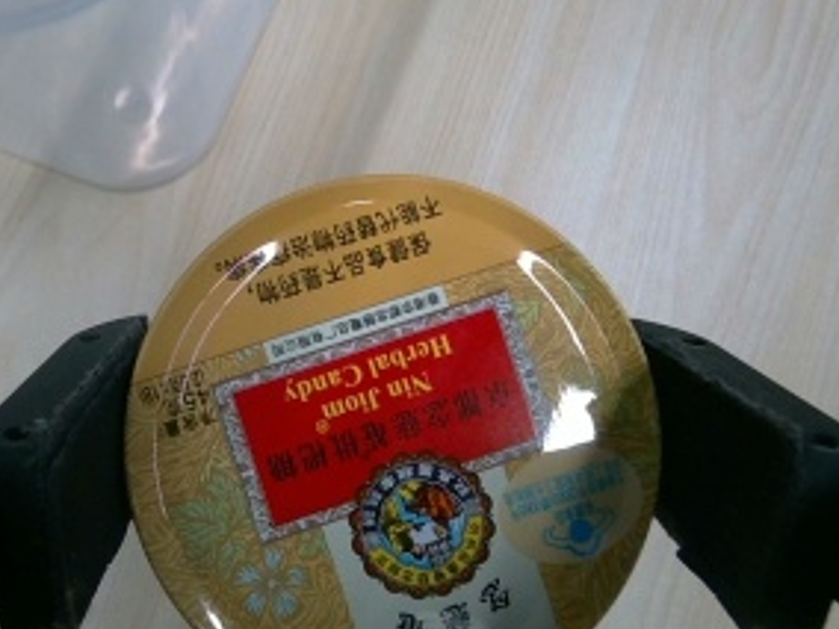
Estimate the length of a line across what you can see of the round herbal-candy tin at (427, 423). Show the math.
Real size: about 6.6 cm
Endpoints: (128, 423), (657, 423)
Size in the image = 657 - 128 = 529 px
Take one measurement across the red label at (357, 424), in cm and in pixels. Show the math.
Real size: about 3.4 cm
Endpoints: (254, 459), (515, 373)
Size in the image = sqrt((515 - 254)^2 + (459 - 373)^2) = 275 px
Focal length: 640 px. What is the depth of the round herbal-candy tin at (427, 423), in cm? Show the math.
Depth = focal length * real size / size in the image = 640 * 6.6 / 529 = 8.0 cm
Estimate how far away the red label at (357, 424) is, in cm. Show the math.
Depth = focal length * real size / size in the image = 640 * 3.4 / 275 = 7.9 cm
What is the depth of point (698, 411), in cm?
8.0
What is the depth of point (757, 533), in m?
0.070
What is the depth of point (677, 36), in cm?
20.6
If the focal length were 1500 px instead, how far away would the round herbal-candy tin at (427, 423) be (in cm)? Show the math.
Depth = focal length * real size / size in the image = 1500 * 6.6 / 529 = 18.7 cm
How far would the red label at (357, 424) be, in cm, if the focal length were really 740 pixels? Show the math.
Depth = focal length * real size / size in the image = 740 * 3.4 / 275 = 9.1 cm
